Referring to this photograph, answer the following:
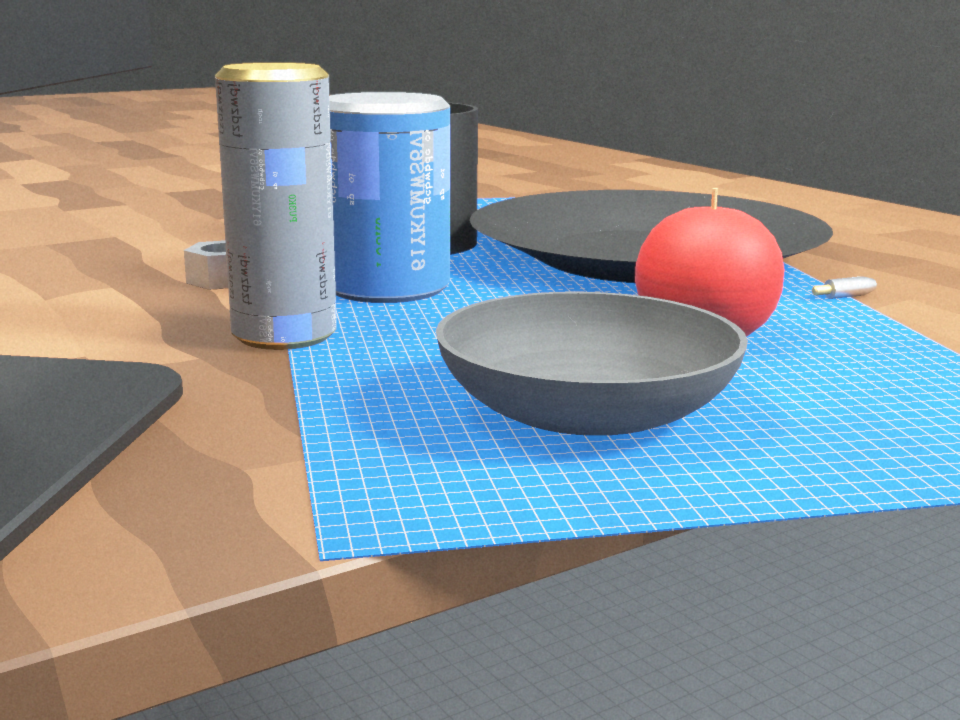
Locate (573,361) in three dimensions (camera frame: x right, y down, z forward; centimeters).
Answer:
(4.3, 0.1, 53.2)

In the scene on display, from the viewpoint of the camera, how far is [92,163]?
112.6 centimetres

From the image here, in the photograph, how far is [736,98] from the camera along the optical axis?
138.59 inches

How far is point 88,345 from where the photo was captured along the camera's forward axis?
578 mm

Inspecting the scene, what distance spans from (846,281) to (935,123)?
2854mm

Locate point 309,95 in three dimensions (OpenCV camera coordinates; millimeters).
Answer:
(-79, -122, 538)

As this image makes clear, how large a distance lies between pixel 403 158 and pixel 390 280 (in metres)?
0.07

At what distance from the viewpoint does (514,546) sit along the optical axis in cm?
40.3

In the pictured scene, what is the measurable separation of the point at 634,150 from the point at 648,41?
1.120 feet

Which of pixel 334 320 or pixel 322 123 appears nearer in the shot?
pixel 322 123

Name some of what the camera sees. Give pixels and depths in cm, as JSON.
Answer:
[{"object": "bowl", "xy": [590, 353], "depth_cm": 53.5}, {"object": "can", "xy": [277, 203], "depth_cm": 54.5}]

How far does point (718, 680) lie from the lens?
1684 mm

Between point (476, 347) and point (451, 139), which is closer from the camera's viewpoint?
point (476, 347)

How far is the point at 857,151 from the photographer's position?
3.38 m

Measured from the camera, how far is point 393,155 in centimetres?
62.4

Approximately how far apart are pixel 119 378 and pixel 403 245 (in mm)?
193

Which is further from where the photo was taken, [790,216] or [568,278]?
[790,216]

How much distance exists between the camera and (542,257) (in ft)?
2.29
